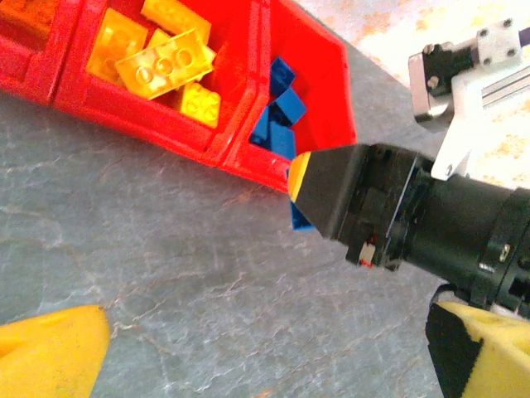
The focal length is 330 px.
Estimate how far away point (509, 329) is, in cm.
7.2
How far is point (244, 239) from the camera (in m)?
0.296
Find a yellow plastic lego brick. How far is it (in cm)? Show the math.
Pixel: (162, 68)
Edge pixels: (125, 84), (203, 50)
Apparent size = √((203 − 125)² + (84 − 50)²) = 85 px
Actual size ≈ 6.2 cm
Depth = focal length × actual size ÷ apparent size = 330 × 6.2 ÷ 85 = 24.1 cm
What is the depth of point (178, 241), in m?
0.256
